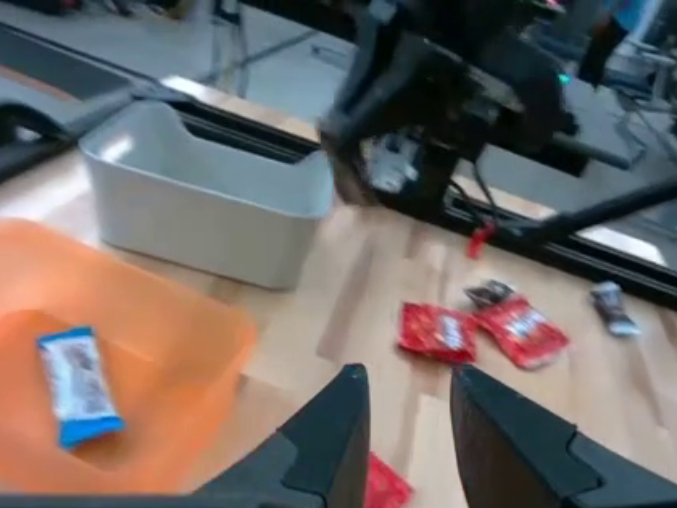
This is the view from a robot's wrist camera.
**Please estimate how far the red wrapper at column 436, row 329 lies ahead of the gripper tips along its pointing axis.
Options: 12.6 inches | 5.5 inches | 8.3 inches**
12.6 inches

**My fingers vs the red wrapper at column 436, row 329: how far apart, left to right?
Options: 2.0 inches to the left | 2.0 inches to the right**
2.0 inches to the right

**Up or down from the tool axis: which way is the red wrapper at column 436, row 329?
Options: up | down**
down

